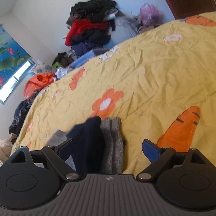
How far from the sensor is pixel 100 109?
11.63 inches

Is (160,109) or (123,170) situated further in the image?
(160,109)

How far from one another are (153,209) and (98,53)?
85.8 centimetres

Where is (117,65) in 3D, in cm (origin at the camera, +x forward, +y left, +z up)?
(38.1, -3.0, 13.5)

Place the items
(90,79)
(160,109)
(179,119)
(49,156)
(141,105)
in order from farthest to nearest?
1. (90,79)
2. (141,105)
3. (160,109)
4. (179,119)
5. (49,156)

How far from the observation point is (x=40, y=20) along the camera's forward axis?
1920mm

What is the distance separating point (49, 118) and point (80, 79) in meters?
0.215

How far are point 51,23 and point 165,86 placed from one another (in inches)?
110.89

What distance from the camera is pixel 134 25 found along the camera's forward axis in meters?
1.435

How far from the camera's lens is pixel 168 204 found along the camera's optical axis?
0.116ft

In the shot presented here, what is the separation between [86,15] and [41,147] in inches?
69.40

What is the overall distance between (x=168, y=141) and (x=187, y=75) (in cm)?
13.0

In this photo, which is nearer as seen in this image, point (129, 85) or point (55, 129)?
point (129, 85)

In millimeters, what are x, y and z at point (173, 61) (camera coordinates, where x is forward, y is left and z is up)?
(230, -143, 102)

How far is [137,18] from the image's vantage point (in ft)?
4.755

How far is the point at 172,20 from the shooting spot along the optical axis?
366mm

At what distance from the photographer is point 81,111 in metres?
0.350

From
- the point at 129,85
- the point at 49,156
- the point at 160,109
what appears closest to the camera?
the point at 49,156

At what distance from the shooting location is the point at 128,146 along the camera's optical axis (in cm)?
18.1

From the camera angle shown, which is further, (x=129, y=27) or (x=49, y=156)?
(x=129, y=27)

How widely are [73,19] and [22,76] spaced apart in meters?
1.511

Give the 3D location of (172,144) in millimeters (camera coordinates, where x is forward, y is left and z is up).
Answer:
(136, -81, -46)

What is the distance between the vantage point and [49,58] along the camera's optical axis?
258.1 centimetres
